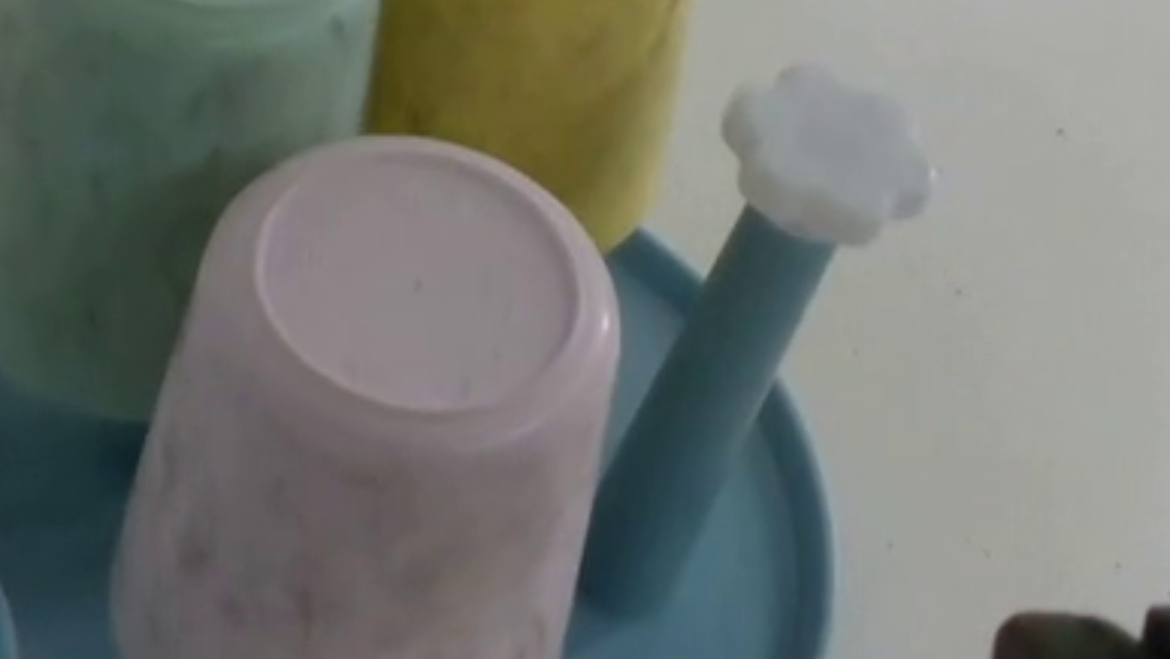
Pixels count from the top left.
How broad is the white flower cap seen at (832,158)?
Roughly 3.1 cm.

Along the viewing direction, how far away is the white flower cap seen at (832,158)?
Close to 30.0 cm.

